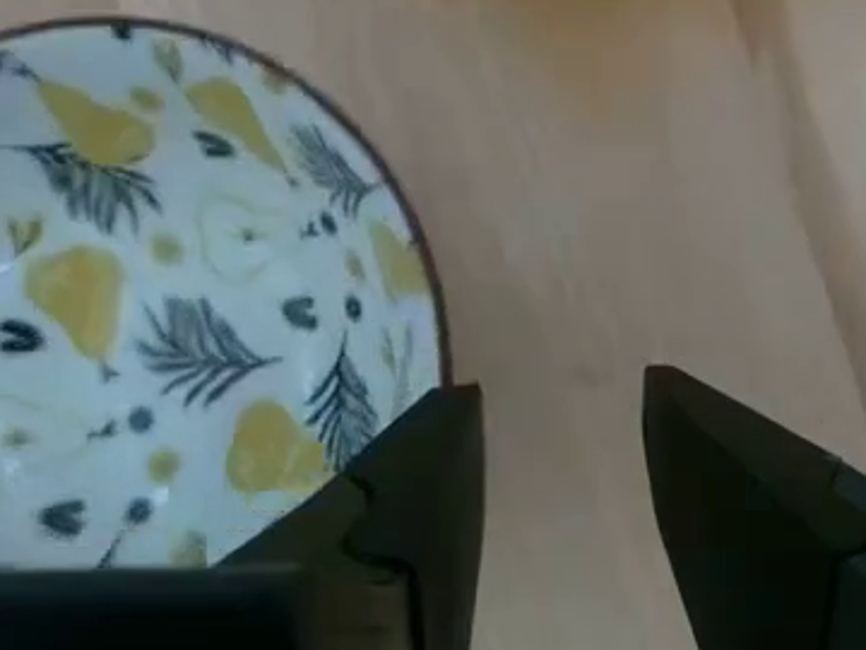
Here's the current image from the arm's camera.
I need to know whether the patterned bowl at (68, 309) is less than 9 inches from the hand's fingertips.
yes
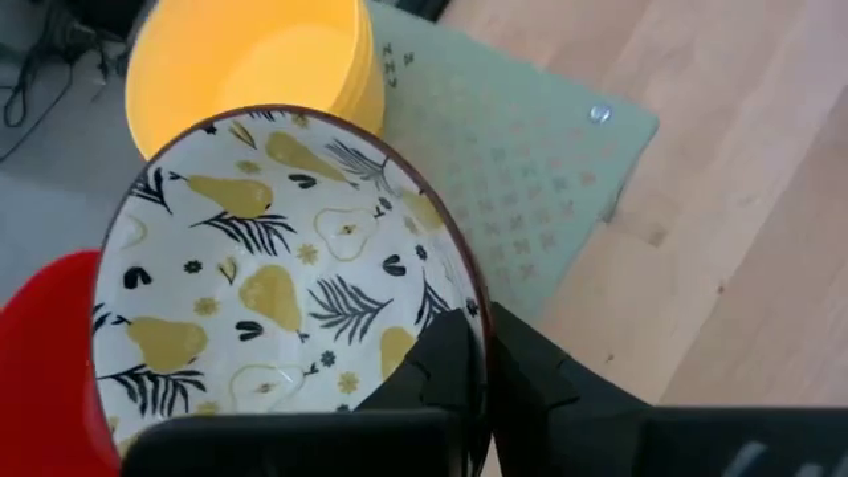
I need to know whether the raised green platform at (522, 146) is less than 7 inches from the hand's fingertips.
yes
